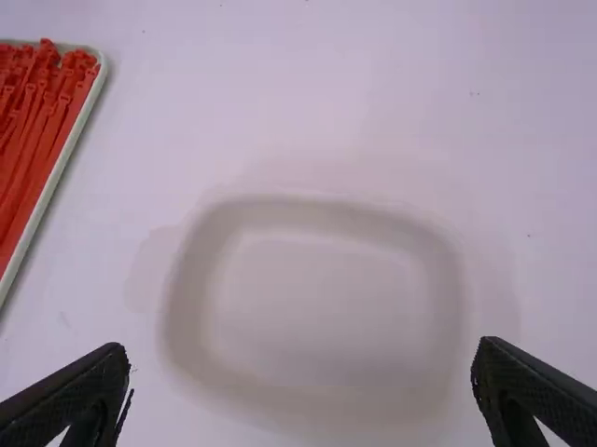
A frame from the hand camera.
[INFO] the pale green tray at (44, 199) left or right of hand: left
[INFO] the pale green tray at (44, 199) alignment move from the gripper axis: left 21.6 cm, then down 3.9 cm
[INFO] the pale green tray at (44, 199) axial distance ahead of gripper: 21.2 cm
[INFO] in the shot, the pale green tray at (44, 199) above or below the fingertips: above
